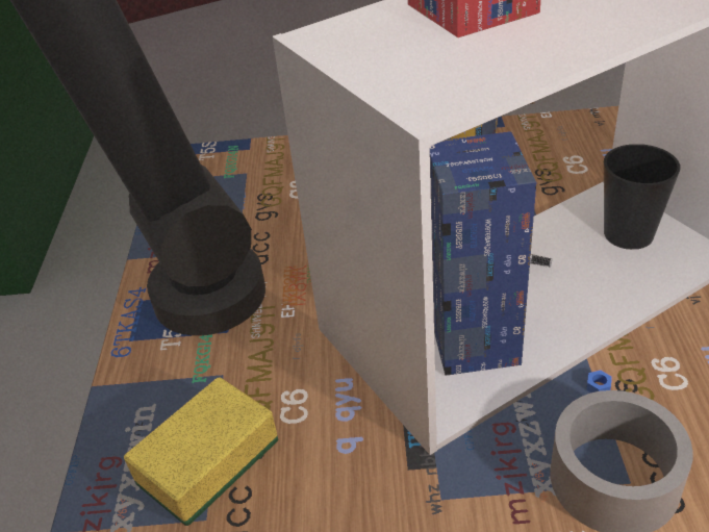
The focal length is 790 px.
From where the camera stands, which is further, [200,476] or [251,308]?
[251,308]

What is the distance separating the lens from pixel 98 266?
1925 millimetres

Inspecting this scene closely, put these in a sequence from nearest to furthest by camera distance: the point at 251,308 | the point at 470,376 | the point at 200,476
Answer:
the point at 200,476, the point at 470,376, the point at 251,308

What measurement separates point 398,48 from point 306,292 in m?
0.326

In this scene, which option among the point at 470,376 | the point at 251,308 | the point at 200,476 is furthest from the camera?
the point at 251,308

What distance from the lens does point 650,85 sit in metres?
0.781

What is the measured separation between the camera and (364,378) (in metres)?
0.699

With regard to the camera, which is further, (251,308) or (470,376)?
(251,308)

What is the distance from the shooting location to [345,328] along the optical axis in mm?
689

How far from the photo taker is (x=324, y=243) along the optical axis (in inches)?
25.42

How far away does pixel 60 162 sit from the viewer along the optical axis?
2.116 metres

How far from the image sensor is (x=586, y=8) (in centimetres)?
55.8

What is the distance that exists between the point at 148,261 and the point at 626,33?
0.545m

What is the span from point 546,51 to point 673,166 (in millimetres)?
311

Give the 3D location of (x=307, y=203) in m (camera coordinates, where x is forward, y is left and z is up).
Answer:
(0.641, 0.038, 0.051)

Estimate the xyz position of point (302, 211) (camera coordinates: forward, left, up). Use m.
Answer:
(0.660, 0.044, 0.045)

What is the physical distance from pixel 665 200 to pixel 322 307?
346 millimetres

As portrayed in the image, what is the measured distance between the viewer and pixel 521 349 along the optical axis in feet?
2.221

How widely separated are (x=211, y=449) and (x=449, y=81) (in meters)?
0.331

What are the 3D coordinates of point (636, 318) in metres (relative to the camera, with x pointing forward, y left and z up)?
(0.723, -0.260, -0.048)

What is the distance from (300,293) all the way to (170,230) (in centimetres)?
16.8

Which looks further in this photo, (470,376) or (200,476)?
(470,376)

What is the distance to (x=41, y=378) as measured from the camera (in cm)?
165.8
